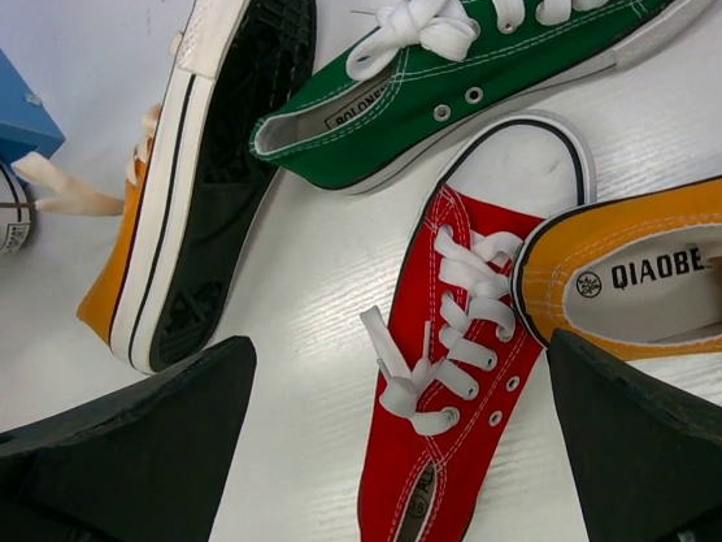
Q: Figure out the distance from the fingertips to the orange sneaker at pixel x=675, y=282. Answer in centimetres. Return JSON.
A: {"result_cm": 13.7}
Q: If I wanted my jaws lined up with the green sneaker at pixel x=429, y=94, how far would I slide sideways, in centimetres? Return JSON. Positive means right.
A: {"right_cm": 1.1}
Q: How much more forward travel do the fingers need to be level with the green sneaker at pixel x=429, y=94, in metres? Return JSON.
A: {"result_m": 0.137}
